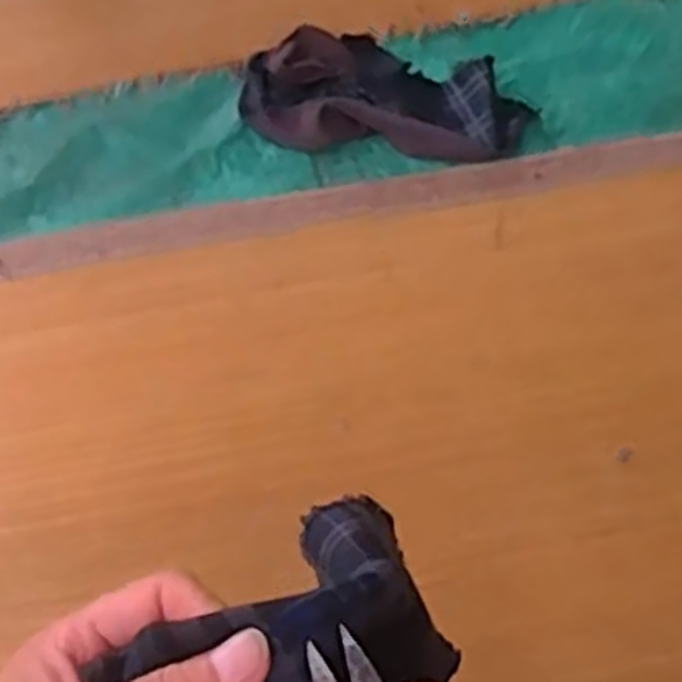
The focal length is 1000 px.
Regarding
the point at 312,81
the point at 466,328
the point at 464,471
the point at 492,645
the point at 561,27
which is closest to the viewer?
the point at 492,645

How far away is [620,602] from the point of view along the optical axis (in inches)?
37.83

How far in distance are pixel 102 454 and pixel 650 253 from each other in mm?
670

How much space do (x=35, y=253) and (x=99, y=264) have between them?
79 mm

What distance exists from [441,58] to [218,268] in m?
0.459

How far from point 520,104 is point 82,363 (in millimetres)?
656

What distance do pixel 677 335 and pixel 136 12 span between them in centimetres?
82.3

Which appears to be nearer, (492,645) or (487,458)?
(492,645)

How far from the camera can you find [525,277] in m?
1.176

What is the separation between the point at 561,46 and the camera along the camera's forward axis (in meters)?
1.426

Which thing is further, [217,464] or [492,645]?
[217,464]

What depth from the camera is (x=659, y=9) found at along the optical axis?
1.475 meters

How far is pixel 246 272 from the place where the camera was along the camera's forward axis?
1.158 m

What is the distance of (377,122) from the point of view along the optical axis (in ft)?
4.203

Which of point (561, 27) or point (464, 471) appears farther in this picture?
point (561, 27)

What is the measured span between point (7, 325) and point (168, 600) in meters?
0.854

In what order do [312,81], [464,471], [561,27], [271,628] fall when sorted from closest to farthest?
[271,628] < [464,471] < [312,81] < [561,27]

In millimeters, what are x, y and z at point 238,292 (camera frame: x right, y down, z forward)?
(-118, -53, 1146)

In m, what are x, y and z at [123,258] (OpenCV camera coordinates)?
(-0.250, -0.093, 1.149)

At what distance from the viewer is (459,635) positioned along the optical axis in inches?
36.60

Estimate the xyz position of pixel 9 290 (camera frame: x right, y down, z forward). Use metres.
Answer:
(-0.376, -0.056, 1.119)

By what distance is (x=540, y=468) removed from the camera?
104.0 centimetres

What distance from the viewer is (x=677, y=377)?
1120 millimetres
